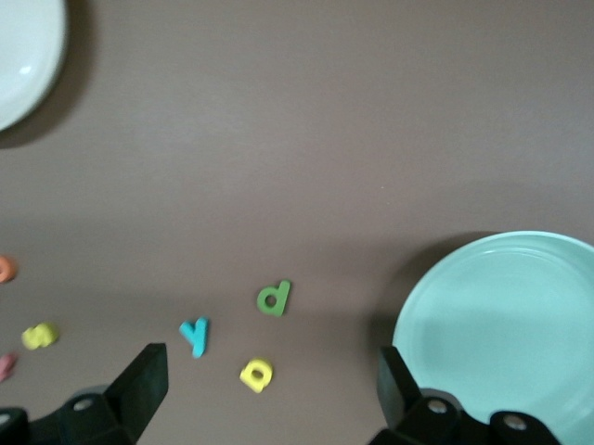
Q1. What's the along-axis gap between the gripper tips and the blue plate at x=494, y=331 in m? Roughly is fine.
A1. roughly 0.13 m

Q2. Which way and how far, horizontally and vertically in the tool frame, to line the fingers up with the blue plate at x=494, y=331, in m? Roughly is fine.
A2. right by 0.18 m, down by 0.05 m

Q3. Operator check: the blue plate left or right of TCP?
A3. right

